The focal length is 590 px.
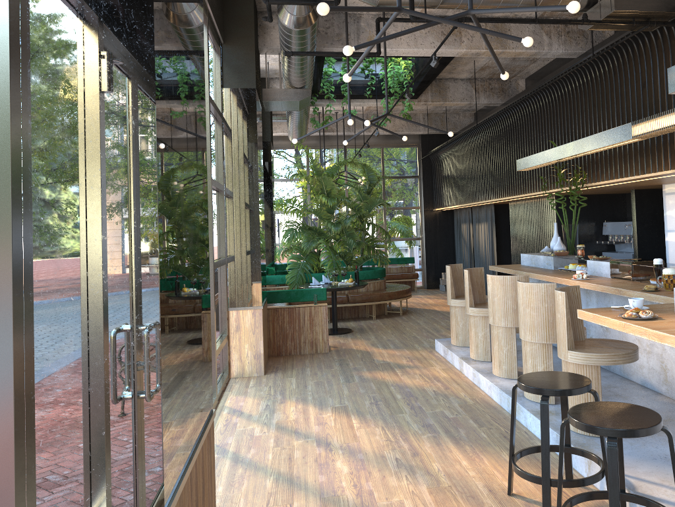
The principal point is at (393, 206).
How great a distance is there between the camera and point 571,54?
328 inches

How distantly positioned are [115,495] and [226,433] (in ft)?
10.5

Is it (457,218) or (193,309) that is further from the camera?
(457,218)

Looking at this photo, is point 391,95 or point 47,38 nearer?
point 47,38

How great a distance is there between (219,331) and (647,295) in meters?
4.28

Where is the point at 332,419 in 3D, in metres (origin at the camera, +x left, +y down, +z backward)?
(0.51, 1.81, -4.98)

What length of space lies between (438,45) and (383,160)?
24.6ft

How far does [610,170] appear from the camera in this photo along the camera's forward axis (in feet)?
22.0

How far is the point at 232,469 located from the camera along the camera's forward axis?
4.00 m

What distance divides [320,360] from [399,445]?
123 inches

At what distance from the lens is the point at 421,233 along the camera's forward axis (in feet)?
50.3

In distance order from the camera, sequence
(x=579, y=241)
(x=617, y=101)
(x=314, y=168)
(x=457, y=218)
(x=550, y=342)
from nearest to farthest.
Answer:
(x=550, y=342) → (x=617, y=101) → (x=579, y=241) → (x=314, y=168) → (x=457, y=218)

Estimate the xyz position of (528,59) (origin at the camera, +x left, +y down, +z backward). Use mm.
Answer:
(-2359, -2555, -10196)

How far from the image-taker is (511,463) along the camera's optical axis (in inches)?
136

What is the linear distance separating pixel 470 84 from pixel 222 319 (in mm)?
6936

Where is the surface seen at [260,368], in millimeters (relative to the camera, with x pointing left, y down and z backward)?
(1503, 1821, -6611)

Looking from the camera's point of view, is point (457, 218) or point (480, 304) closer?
point (480, 304)

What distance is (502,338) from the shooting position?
5556mm

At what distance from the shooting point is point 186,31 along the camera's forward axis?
237 centimetres

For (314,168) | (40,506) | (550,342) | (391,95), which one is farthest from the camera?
(314,168)

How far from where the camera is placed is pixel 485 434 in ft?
14.8

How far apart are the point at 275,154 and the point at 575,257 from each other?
9852 mm

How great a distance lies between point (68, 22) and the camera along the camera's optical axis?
177 centimetres
